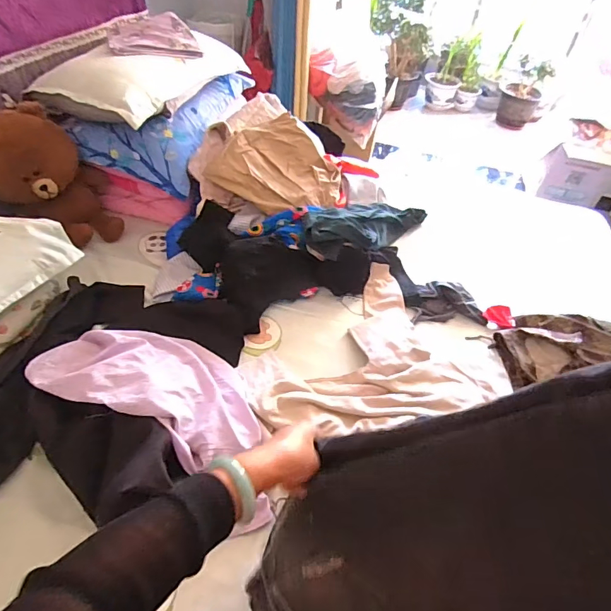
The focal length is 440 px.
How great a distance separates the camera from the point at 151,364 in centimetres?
93.4

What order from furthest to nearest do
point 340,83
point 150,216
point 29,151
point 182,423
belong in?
point 340,83 > point 150,216 > point 29,151 > point 182,423

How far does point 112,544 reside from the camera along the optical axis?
30.1 cm

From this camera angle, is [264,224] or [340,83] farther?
[340,83]

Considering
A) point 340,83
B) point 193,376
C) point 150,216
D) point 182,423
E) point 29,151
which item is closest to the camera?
point 182,423

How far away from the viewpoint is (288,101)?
2.62 metres

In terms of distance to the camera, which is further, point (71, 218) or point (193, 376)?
point (71, 218)

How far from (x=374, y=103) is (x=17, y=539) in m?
2.62

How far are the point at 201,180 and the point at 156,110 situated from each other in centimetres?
22.8

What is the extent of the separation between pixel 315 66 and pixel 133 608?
2.78m

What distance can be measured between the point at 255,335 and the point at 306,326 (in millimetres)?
146

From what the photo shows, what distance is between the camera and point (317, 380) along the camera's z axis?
3.649 feet

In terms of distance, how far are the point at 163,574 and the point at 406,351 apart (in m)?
0.85

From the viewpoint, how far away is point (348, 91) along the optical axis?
249.9 cm

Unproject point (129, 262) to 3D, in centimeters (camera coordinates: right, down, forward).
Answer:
(-52.9, -13.0, 131.9)

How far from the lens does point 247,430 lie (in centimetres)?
88.7

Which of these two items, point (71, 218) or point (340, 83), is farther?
point (340, 83)

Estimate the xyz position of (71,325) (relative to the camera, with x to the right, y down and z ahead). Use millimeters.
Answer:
(-593, 50, 1111)

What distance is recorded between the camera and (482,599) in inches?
19.55

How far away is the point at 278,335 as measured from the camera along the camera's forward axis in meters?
1.18

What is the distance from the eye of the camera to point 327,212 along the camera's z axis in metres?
1.33

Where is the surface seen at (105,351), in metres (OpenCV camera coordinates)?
(-0.427, 0.098, 0.934)

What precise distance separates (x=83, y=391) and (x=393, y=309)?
80.7cm
